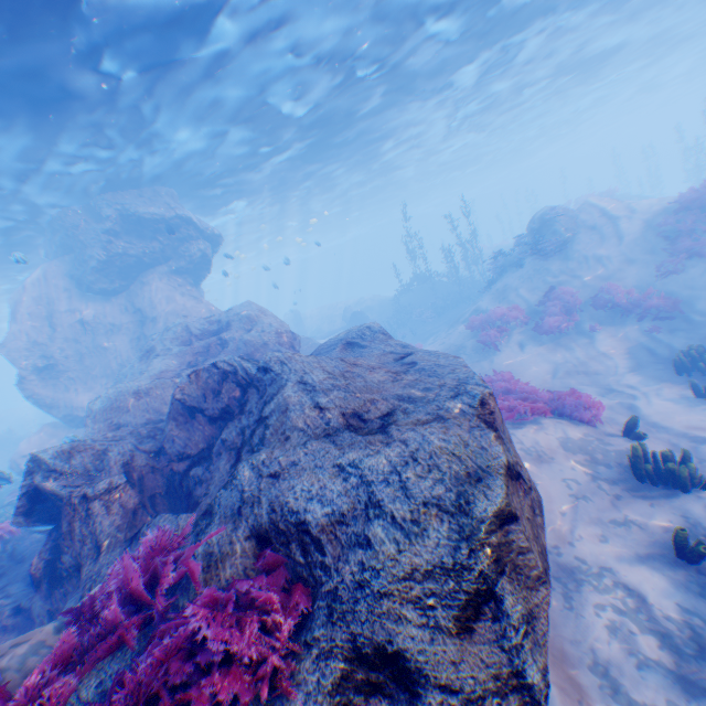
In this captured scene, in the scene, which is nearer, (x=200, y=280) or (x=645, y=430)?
(x=645, y=430)

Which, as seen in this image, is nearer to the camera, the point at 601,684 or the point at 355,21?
the point at 601,684

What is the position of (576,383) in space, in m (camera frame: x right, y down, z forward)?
(7.30, 0.99, 11.54)

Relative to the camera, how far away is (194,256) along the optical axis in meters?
19.2

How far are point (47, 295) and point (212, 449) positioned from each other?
17.8 metres

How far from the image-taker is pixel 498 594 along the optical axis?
2811 mm

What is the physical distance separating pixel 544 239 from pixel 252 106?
14.6 m

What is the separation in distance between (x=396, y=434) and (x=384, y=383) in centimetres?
177

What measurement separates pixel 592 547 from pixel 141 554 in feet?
20.1

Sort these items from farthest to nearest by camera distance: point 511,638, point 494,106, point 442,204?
point 442,204
point 494,106
point 511,638

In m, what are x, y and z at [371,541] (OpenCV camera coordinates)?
(0.15, 1.60, 3.00)

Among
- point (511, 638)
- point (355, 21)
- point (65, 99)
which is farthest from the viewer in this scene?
point (355, 21)

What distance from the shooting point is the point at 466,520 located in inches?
116

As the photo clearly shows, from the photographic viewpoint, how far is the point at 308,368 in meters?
6.16

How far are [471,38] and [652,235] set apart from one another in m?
11.5

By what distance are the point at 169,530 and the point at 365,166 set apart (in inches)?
1193

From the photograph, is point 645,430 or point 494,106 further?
point 494,106

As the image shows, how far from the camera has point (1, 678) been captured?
8.80 ft

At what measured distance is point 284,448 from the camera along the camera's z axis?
430 cm

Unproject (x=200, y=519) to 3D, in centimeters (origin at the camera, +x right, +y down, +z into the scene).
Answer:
(-180, 196, 417)

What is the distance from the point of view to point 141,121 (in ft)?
42.7

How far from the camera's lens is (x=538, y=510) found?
12.6 feet

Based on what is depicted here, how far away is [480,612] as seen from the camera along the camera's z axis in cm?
271
